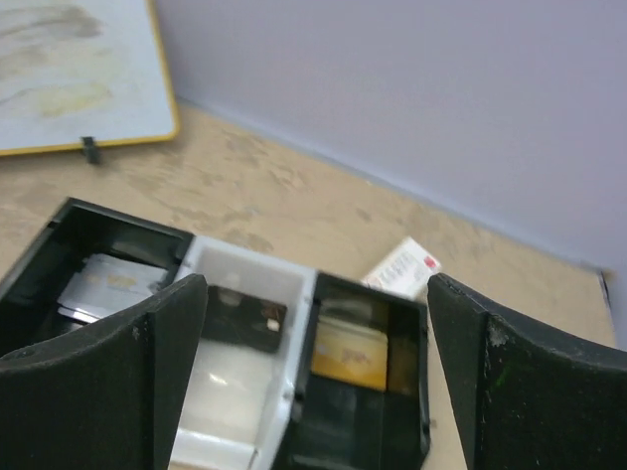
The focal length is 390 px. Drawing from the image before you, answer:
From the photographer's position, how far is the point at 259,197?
0.52 metres

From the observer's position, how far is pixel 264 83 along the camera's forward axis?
559 millimetres

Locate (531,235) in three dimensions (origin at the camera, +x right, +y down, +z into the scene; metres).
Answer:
(0.350, 0.002, 0.617)

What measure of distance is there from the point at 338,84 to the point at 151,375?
495mm

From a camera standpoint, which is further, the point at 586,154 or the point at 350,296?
the point at 586,154

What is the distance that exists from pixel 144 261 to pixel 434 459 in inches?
14.10

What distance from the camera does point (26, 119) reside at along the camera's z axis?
1.426 feet

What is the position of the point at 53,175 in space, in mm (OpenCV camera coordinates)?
(-304, -70, 456)

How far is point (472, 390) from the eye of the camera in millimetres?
107

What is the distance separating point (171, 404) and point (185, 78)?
576 mm

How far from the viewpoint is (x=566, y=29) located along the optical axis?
0.41 m

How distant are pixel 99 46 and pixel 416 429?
21.55 inches

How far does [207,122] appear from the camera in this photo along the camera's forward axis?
57.7 cm

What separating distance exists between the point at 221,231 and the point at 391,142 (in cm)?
27.8

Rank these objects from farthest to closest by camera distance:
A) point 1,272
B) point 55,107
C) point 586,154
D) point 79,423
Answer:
point 586,154 > point 55,107 > point 1,272 > point 79,423

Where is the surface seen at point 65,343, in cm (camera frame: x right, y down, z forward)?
(-5.3, 2.3, 8.3)

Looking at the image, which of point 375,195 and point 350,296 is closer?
point 350,296

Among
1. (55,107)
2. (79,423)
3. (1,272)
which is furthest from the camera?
(55,107)

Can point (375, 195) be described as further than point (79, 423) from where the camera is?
Yes

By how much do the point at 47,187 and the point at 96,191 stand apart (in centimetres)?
5.1

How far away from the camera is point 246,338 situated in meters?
0.40

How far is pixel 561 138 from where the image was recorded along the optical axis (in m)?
0.49

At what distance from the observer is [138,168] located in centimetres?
49.6
